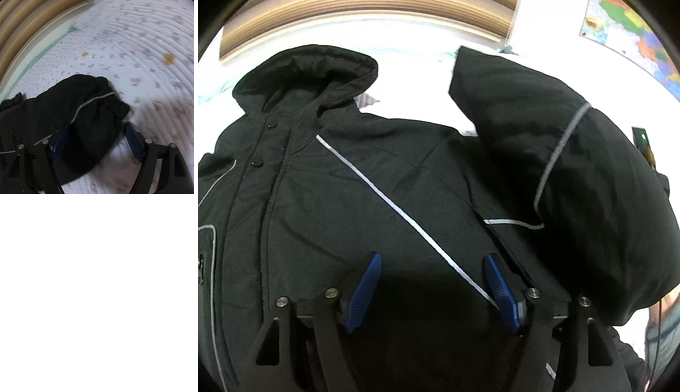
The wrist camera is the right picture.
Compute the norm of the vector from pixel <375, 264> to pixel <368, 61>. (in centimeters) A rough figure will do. 30 cm
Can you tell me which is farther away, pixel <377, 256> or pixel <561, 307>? pixel <377, 256>
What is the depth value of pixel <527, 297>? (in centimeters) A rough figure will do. 7 cm
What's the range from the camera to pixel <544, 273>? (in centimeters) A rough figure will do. 11 cm
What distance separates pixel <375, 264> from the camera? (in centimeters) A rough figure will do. 10 cm
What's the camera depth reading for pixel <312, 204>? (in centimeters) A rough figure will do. 12 cm
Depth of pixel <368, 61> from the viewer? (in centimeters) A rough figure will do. 22 cm
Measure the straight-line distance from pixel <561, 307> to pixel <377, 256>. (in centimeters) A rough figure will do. 10 cm
